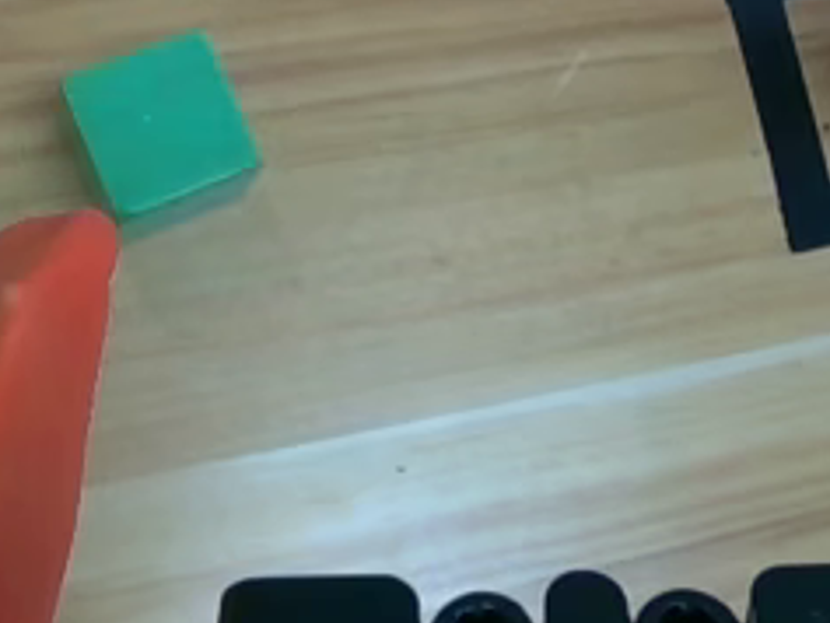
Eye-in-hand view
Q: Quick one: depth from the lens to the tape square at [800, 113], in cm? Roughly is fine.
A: Around 44 cm.
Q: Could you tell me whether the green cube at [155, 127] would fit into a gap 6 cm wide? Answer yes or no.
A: Yes.
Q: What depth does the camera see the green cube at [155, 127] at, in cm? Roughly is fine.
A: Around 35 cm.
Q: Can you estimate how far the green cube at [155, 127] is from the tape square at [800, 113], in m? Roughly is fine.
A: Around 0.21 m.
